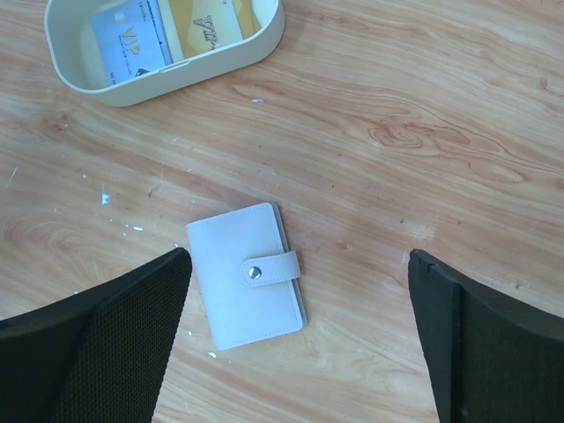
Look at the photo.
To reach the pale-blue credit card located at (123,28) from the image centre, should the gripper move towards or away from the image's left edge? -> towards
In which direction, right or left, would the pale-blue credit card located at (123,28) travel across the frame if it were brought toward the middle? -> right
